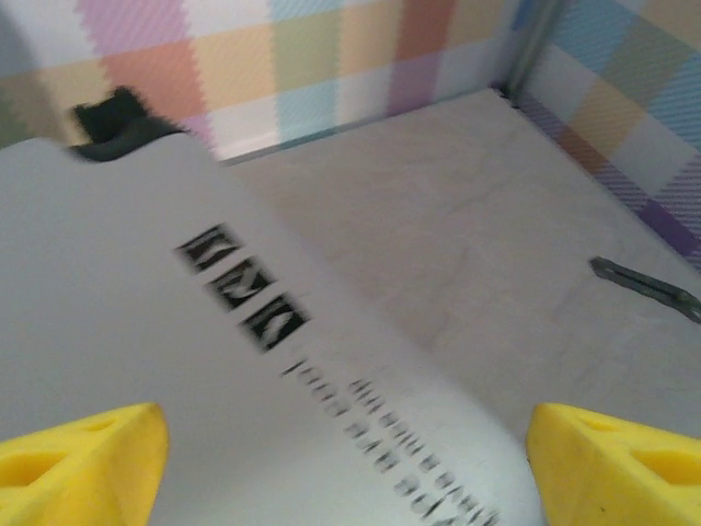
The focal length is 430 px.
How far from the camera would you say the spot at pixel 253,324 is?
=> About 0.205 m
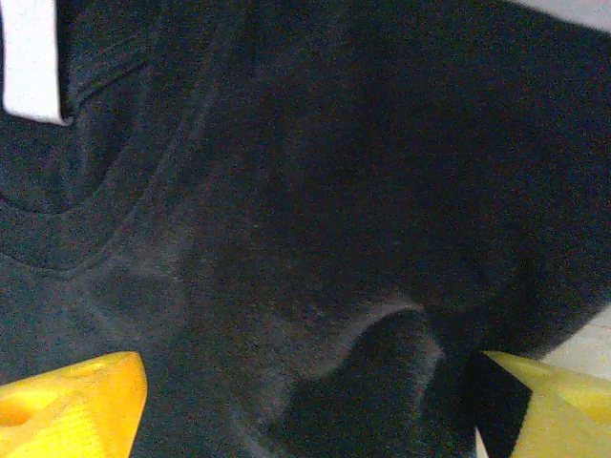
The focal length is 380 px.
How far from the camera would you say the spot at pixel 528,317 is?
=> About 0.089 m
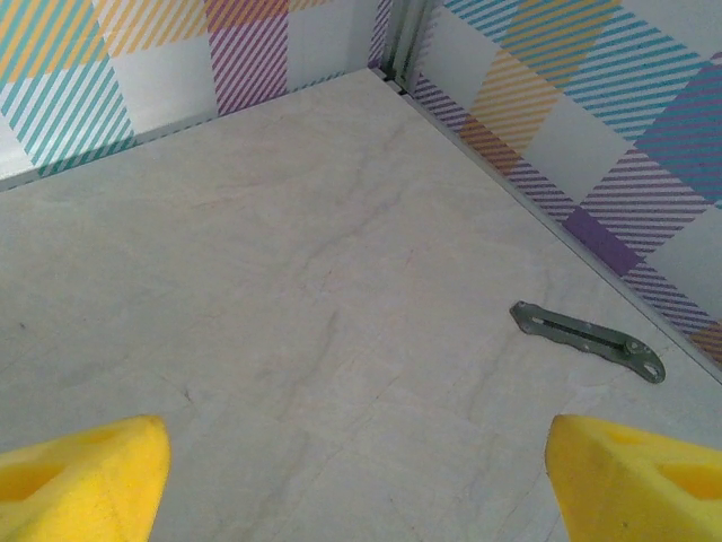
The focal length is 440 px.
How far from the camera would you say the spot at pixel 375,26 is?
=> About 0.523 m
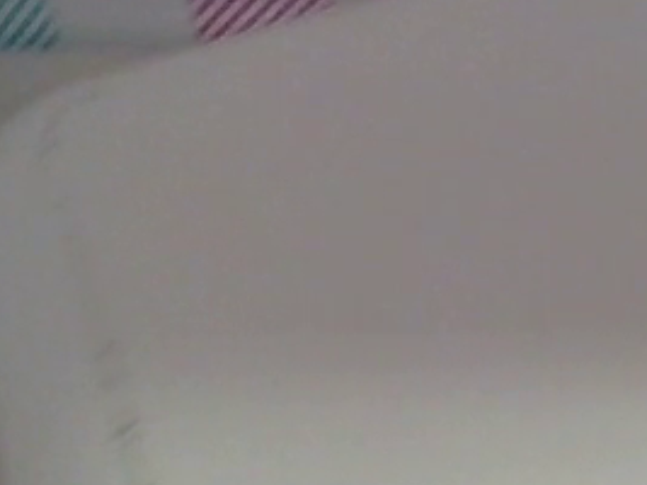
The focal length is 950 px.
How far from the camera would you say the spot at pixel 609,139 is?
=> About 0.237 m
